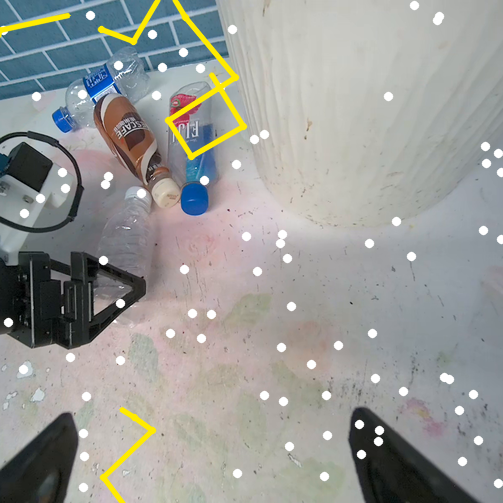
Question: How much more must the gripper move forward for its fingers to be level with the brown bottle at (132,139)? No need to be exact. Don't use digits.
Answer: Three hundred seven millimetres

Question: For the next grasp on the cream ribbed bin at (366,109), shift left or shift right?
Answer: Right

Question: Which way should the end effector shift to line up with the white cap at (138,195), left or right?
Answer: Left

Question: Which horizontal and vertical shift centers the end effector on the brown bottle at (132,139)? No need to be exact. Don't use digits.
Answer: Eighty-nine millimetres to the left, then fifty-nine millimetres up

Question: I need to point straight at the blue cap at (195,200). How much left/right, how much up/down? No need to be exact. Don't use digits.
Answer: Twelve millimetres to the left, then seven millimetres up

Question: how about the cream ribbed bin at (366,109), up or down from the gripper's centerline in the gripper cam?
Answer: Up

